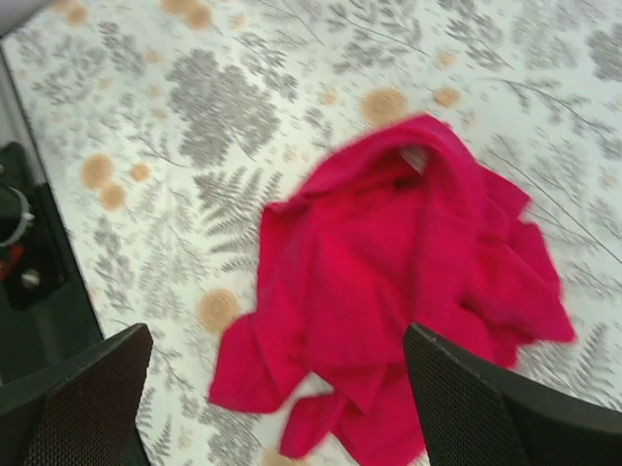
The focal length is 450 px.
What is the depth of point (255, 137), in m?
0.431
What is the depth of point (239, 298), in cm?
39.9
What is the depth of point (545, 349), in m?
0.325
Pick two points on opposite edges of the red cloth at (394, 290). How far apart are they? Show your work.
True size ≈ 28.1 cm
Edges: (238, 410), (522, 193)
Size in the image = √((522 - 238)² + (410 - 193)²) = 357 px
